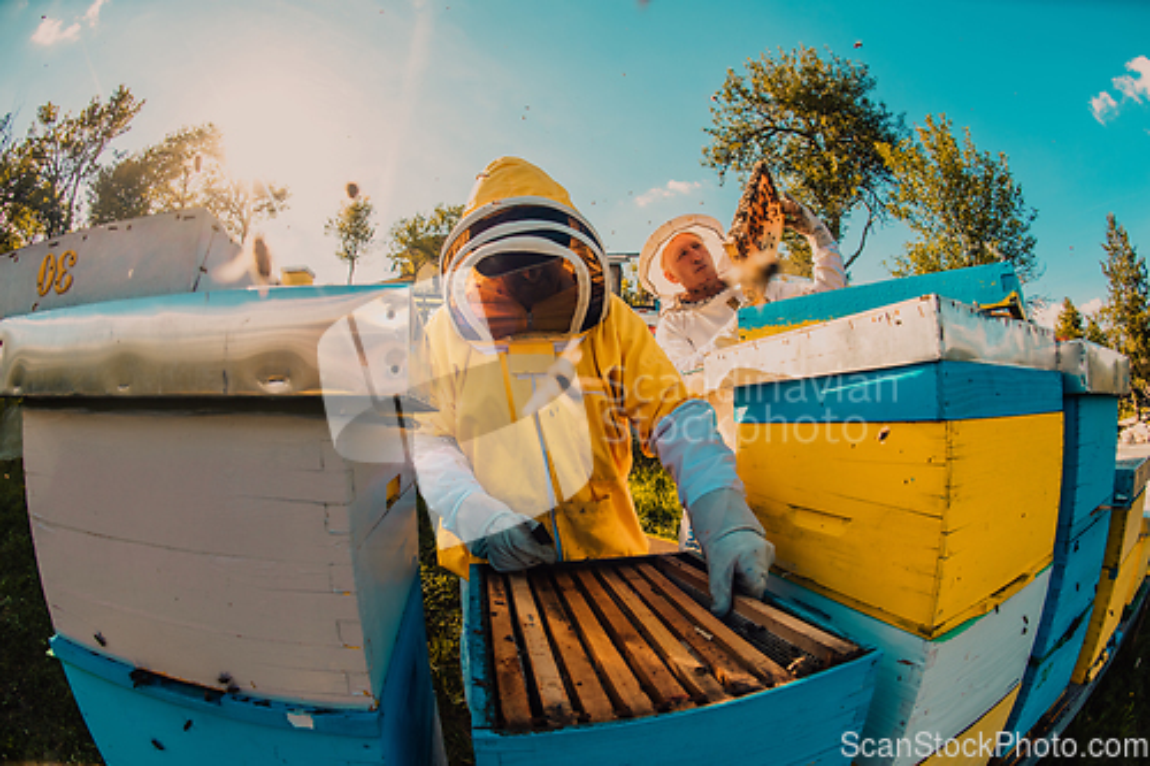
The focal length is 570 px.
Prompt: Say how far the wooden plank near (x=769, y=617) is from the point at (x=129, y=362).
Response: 93.1 centimeters.

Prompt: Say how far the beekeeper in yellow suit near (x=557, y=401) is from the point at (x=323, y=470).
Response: 54.7 centimeters.

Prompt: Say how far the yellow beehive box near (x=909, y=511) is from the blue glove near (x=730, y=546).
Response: 26.9 centimeters.

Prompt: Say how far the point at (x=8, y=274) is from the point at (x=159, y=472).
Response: 51.6 centimeters.

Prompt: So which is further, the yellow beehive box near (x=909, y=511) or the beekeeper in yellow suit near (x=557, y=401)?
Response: The beekeeper in yellow suit.

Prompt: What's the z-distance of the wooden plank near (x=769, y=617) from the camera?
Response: 82.5 centimeters.

